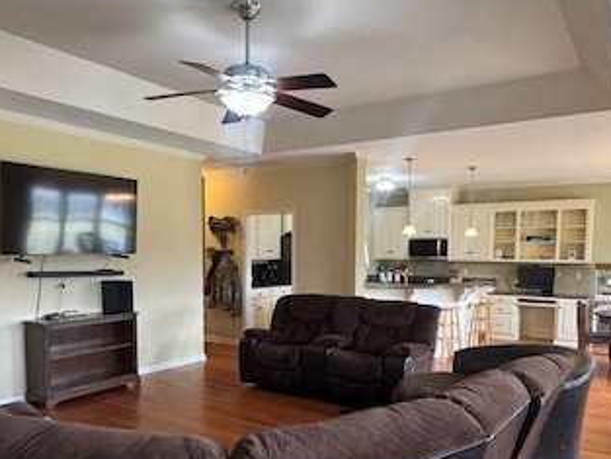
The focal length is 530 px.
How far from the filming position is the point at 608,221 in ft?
27.2

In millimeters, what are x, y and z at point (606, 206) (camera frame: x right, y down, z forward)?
(4710, -311, 8329)

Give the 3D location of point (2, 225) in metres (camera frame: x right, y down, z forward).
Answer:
(-2.57, 0.00, 4.52)

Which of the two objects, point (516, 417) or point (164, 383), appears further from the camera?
point (164, 383)

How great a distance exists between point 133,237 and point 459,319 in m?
4.39

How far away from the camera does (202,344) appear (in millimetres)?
6639

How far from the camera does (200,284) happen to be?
662cm

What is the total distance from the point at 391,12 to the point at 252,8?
90 cm

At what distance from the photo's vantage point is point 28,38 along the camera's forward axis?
4.14 meters

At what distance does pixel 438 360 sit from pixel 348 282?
1.59 m

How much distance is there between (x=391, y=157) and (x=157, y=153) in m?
2.77

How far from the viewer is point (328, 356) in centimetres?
485

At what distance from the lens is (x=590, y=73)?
14.4 ft

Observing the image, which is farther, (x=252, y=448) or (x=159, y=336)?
(x=159, y=336)

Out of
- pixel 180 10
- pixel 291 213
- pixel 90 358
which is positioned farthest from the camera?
pixel 291 213

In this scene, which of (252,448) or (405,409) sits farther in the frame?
(405,409)

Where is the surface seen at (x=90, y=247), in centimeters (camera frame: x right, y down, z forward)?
(-208, 20, 514)

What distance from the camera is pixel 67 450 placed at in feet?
4.31

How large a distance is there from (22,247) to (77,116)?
4.09 feet

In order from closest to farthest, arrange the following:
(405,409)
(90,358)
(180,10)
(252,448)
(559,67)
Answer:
(252,448) < (405,409) < (180,10) < (559,67) < (90,358)

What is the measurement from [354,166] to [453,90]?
5.69 feet

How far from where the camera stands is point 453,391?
73.0 inches

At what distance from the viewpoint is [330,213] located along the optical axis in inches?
272
